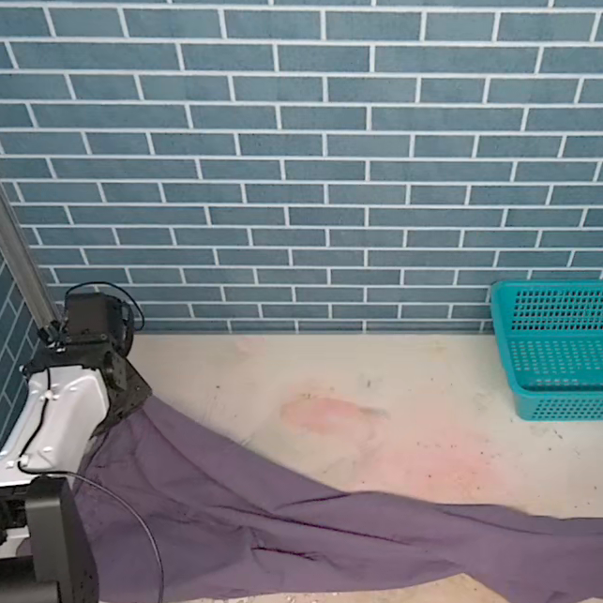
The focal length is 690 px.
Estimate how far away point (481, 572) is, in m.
0.93
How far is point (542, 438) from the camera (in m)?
1.10
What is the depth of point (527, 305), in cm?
119.3
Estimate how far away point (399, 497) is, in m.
1.02
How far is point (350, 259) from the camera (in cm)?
114.9
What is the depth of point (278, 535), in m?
0.94
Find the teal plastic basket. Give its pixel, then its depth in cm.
(564, 351), 121.6 cm
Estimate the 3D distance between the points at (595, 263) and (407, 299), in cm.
31.9
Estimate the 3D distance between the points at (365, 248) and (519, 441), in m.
0.40
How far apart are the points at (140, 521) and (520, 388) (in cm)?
58.7
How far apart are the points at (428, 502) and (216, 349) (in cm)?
46.7
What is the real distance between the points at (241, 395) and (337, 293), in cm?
24.1
